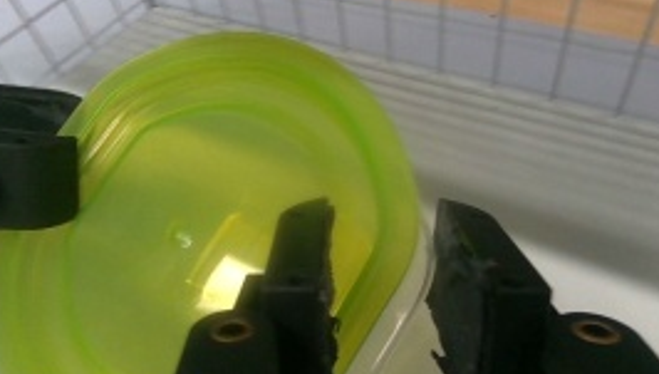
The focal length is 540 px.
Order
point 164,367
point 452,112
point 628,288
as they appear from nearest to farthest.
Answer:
point 164,367 → point 628,288 → point 452,112

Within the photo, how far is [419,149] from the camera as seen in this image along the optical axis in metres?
0.217

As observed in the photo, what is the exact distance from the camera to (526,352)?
7.6cm

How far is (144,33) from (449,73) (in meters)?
0.174

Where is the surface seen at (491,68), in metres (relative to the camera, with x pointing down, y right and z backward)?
(-0.052, 0.072, -0.243)

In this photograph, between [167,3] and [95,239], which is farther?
[167,3]

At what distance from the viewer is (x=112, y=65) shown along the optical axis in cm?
29.1

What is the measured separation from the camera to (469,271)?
3.25 inches

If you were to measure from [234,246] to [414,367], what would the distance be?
6.6 cm

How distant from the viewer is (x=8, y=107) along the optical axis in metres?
0.145

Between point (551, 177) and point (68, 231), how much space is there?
161mm

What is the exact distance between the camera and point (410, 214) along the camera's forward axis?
117 millimetres

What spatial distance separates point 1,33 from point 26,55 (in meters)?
0.045

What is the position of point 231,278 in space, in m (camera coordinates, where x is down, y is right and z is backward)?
(0.023, -0.024, -0.133)

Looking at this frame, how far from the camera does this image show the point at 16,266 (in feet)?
0.432

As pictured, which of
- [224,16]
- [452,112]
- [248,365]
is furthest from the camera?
[224,16]

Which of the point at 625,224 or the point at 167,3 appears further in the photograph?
the point at 167,3

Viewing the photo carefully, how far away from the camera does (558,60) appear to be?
24.5cm

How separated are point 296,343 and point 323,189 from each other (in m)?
0.063

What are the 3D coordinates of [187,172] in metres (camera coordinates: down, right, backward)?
(-0.004, -0.037, -0.140)

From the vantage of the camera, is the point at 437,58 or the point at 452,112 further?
the point at 437,58

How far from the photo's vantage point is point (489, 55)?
252 mm

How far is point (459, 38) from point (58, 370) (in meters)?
0.221
